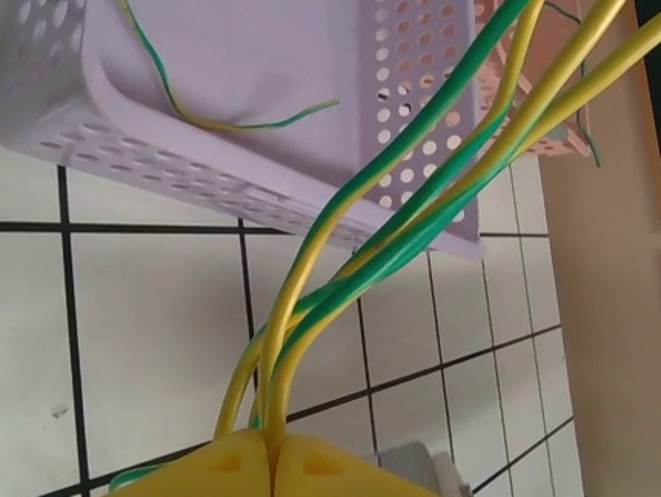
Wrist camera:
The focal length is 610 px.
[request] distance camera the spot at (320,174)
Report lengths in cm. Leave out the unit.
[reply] 36.8
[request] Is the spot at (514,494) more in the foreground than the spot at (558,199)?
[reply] Yes
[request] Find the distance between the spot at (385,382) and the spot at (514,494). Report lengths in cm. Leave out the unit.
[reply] 22.7
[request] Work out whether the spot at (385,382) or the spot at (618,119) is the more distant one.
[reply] spot at (618,119)
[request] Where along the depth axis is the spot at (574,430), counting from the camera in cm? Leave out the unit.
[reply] 69.1
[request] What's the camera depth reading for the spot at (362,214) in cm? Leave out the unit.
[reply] 29.2
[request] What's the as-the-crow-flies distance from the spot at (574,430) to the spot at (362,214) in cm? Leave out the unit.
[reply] 51.6
